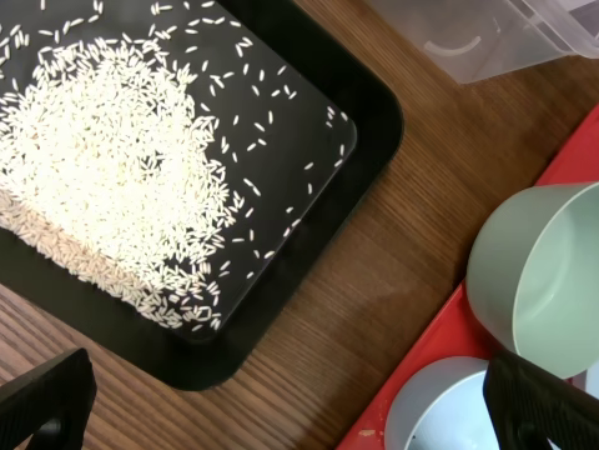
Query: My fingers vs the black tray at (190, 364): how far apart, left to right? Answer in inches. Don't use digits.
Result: Left by two inches.
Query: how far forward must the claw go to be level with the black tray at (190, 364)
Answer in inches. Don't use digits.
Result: Four inches.
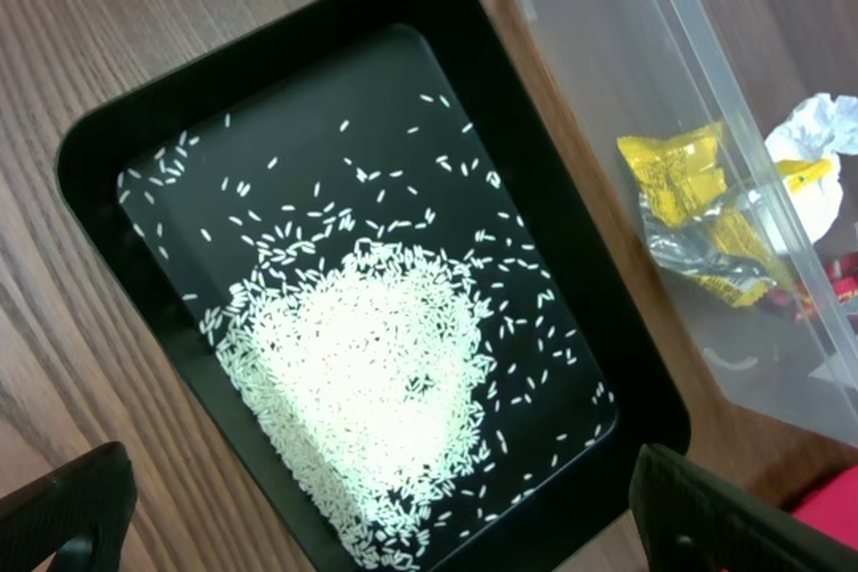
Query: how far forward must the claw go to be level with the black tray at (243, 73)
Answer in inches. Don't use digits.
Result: Seven inches.
